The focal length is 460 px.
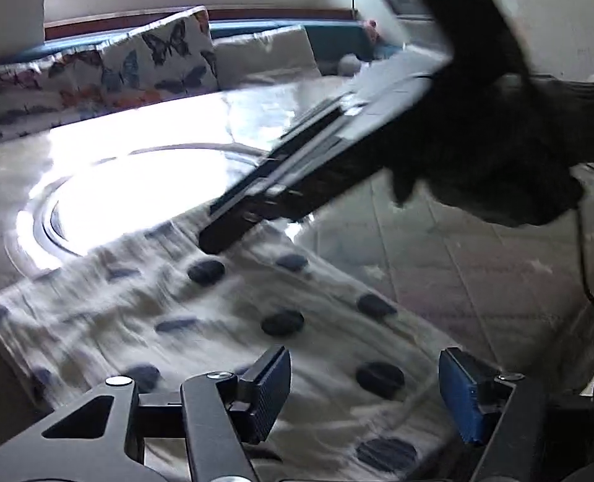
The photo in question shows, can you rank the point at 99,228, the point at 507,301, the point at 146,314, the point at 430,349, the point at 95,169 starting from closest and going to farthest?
the point at 430,349 < the point at 146,314 < the point at 507,301 < the point at 99,228 < the point at 95,169

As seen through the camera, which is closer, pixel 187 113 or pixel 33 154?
pixel 33 154

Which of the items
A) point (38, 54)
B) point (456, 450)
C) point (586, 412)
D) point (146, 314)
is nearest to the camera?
point (586, 412)

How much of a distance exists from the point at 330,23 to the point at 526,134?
2614 millimetres

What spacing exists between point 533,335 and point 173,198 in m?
0.318

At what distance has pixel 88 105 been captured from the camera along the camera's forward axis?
1.714 m

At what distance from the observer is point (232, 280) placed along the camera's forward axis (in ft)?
0.817

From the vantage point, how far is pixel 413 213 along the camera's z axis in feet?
1.279

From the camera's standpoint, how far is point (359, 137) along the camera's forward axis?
0.587 ft

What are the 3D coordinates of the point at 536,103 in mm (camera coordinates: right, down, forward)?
(113, -68, 193)

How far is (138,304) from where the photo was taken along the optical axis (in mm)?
226

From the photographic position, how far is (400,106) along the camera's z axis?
178mm

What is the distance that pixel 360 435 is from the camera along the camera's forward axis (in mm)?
151

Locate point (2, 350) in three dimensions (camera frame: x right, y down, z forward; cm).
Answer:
(-15.6, 5.5, 19.9)

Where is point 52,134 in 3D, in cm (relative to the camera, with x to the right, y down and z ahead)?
(-36.7, -15.5, 60.2)

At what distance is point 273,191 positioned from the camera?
19.6 centimetres

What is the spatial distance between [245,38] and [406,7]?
2.179m

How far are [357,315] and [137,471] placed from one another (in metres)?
0.161

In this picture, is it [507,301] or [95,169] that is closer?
[507,301]

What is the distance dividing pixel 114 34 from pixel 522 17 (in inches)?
79.44

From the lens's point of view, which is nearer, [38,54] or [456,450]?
[456,450]

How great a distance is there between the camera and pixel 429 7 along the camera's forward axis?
0.168 m

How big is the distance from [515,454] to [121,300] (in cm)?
20.7
